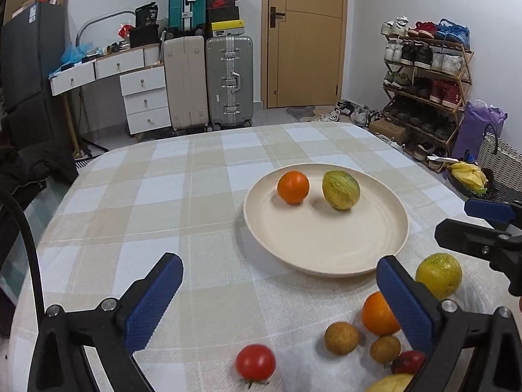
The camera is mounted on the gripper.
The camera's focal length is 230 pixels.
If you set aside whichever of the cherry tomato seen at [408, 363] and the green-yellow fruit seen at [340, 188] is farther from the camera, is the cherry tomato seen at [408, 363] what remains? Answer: yes
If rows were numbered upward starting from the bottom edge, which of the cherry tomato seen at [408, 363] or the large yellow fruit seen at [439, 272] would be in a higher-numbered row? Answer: the large yellow fruit
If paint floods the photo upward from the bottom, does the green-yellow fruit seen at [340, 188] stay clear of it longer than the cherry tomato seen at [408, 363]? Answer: yes
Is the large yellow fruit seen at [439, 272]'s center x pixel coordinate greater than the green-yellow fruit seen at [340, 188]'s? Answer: yes
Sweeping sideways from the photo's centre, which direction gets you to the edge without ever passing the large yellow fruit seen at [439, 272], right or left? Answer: left
